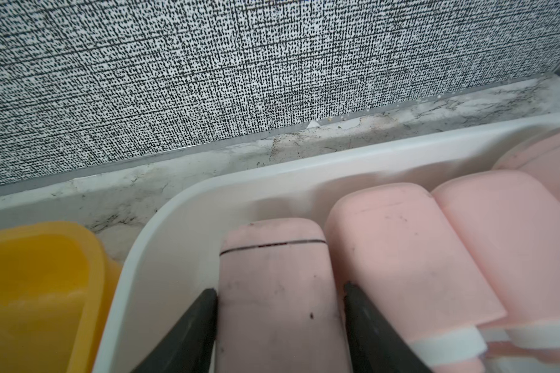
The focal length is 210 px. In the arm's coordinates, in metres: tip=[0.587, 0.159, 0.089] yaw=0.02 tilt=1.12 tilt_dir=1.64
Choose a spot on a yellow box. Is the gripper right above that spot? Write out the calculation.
Yellow box: at (54, 275)
Going straight down, the gripper lands at: (282, 301)
Gap right in the image ~ -0.175 m
Gap up in the image ~ 0.022 m
Image right, in the arm's axes = (cos(yaw), sin(yaw)) = (cos(0.02), sin(0.02)) = (1.000, 0.020)
Image up, in the arm's axes = (-sin(yaw), cos(yaw)) = (-0.020, 1.000)
Move = gap right * image right + gap up * image up = -0.175 * (1.000, 0.020) + 0.022 * (-0.020, 1.000) = (-0.175, 0.018) m
Goal = tip + move = (0.587, 0.159) + (-0.175, 0.018) = (0.412, 0.177) m
Distance to move = sqrt((-0.175)**2 + 0.018**2) = 0.176 m
Lined up (within 0.02 m)? 0.176 >= 0.02, so no
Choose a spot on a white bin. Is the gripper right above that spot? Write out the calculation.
White bin: at (145, 293)
Going straight down, the gripper lands at: (282, 301)
Gap right in the image ~ -0.072 m
Gap up in the image ~ 0.004 m
Image right, in the arm's axes = (cos(yaw), sin(yaw)) = (cos(0.02), sin(0.02)) = (1.000, 0.020)
Image up, in the arm's axes = (-sin(yaw), cos(yaw)) = (-0.020, 1.000)
Move = gap right * image right + gap up * image up = -0.072 * (1.000, 0.020) + 0.004 * (-0.020, 1.000) = (-0.072, 0.003) m
Goal = tip + move = (0.587, 0.159) + (-0.072, 0.003) = (0.515, 0.162) m
Distance to move = sqrt((-0.072)**2 + 0.003**2) = 0.072 m
Lined up (within 0.02 m)? 0.072 >= 0.02, so no
